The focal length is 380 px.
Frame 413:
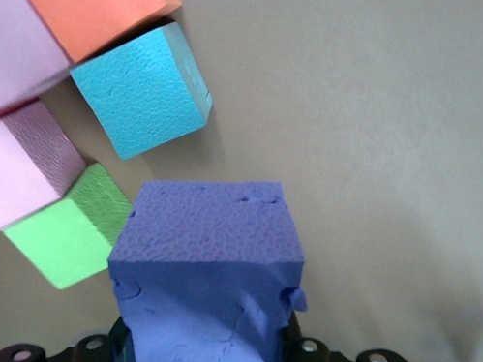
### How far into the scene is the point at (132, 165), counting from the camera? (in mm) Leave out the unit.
294

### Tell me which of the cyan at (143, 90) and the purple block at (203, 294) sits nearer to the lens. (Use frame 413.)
purple block

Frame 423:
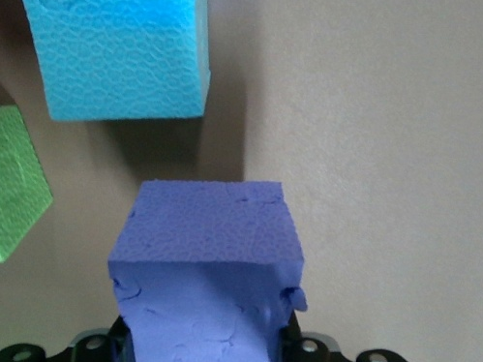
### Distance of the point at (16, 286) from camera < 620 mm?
Yes.

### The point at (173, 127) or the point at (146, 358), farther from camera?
point at (173, 127)

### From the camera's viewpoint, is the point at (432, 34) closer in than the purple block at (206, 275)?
No.

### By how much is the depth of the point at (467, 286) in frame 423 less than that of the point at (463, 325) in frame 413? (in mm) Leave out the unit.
109

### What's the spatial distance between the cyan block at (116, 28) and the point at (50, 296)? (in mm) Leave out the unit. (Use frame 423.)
204

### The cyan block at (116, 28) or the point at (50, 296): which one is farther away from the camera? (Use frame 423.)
point at (50, 296)

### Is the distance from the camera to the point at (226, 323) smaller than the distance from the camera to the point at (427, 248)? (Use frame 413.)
Yes.

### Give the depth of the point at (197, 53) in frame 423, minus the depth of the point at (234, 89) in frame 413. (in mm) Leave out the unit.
-136

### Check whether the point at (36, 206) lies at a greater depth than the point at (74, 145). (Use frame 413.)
No.

